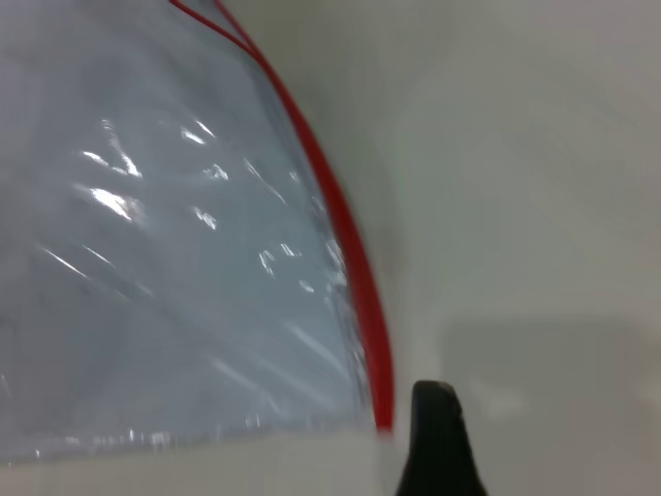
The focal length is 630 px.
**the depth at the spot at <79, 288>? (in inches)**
Depth: 13.3 in.

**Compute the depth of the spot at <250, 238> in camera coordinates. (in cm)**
The depth is 32.9 cm.

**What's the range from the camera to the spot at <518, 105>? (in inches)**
The camera is 12.7 in from the spot at <518, 105>.

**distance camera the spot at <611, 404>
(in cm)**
Approximately 29.3 cm.

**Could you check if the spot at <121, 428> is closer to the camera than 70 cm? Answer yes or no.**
Yes

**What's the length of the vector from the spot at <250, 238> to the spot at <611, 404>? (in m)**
About 0.192 m.

